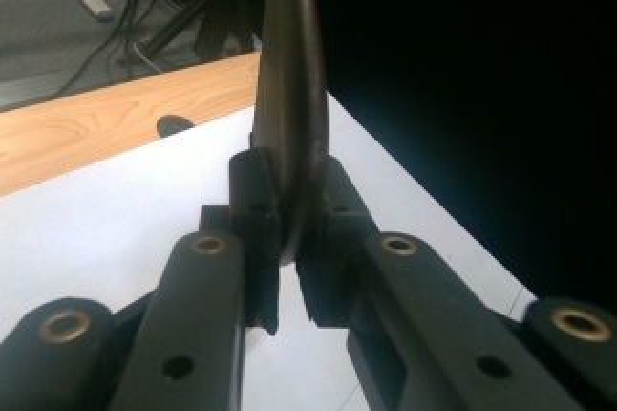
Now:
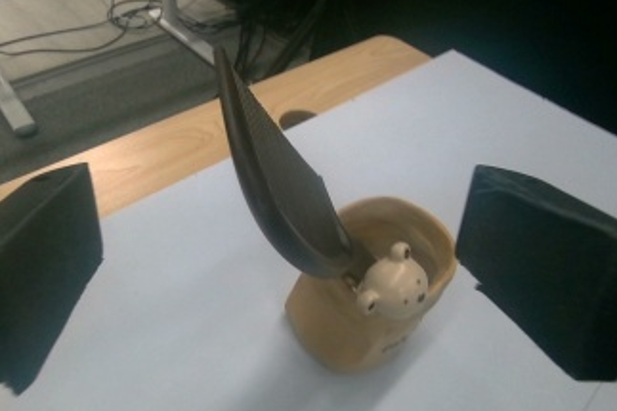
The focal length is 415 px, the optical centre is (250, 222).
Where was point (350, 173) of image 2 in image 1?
[214, 189]
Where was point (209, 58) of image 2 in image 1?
[91, 4]
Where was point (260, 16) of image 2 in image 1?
out of view
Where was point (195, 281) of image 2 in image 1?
[59, 284]
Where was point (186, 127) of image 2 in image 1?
[61, 116]
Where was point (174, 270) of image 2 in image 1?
[38, 272]
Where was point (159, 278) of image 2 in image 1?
[22, 279]
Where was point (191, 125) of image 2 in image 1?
[67, 115]
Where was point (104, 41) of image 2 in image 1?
out of view
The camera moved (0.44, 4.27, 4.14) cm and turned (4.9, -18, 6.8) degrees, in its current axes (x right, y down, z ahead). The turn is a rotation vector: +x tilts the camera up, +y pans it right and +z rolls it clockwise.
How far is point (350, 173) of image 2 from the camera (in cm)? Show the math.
In image 1: (214, 189)
Lens distortion: small
Without the rotation = (214, 189) rotated by (-4.9, 18, -6.8) degrees = (344, 221)
Shift in y = 221 − 173 = 48 px
Pixels from centre = 221 − 222 = -1 px
Depth = (focal length × move down − pixels from centre × move ahead) / shift = (415 × 4.27 − (-1) × 4.14) / 48 = (1772.05 − (-4.14)) / 48 = 1776.19 / 48 = 37.0 cm
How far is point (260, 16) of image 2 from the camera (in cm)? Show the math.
In image 1: out of view, so can't triangulate
Estimated depth ≈ 178.7 cm
